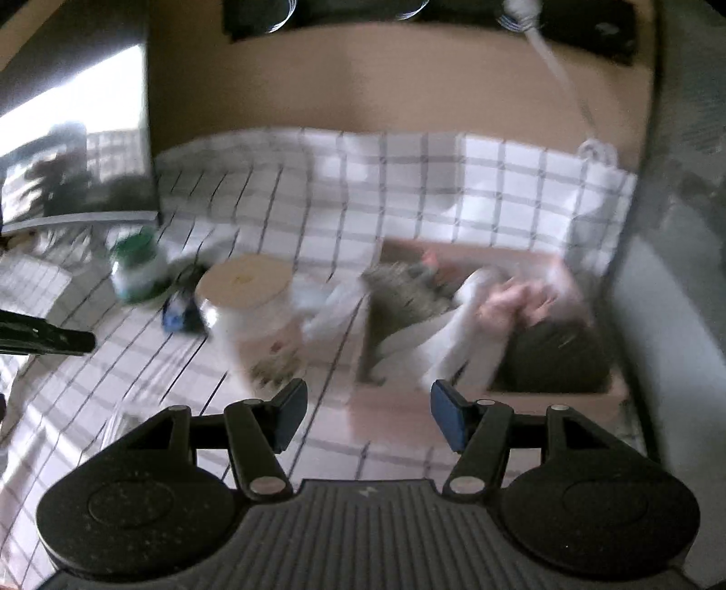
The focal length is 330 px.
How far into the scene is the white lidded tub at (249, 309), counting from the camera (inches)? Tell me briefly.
Close to 8.3 in.

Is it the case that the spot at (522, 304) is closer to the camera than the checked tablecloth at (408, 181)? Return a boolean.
True

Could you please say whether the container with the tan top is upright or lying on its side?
The container with the tan top is standing upright.

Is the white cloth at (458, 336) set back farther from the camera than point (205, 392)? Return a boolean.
False

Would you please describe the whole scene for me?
A black gripper reaches in from the bottom of the photo towards a surface covered with a white cloth with dark grid lines. On it are a pink box holding crumpled, soft-looking items, a pale container with a tan lid and a smaller white container with a green top. A dark screen-like panel stands at the left, and a grey panel is on the right.

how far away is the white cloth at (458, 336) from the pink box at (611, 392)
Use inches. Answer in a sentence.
That's roughly 4.8 in.

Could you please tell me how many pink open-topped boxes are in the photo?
There is one pink open-topped box.

